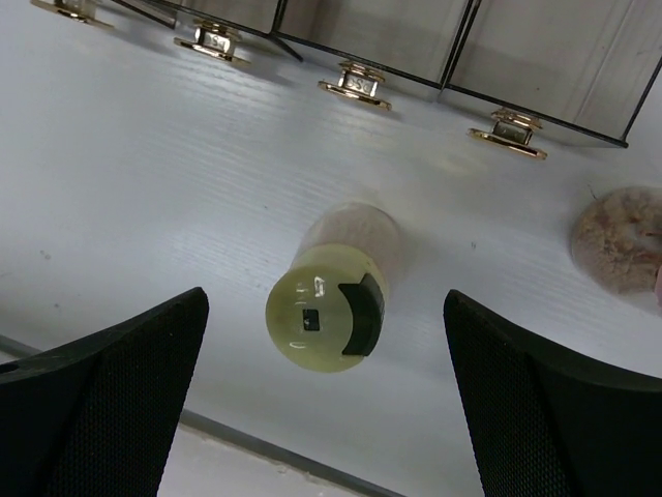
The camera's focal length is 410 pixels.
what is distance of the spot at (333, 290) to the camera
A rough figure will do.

About 155mm.

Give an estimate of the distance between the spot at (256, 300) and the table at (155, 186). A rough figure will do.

About 103mm.

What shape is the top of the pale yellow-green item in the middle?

Its top is round.

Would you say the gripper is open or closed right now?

It is open.

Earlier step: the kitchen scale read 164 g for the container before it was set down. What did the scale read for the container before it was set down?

The scale read 164 g.

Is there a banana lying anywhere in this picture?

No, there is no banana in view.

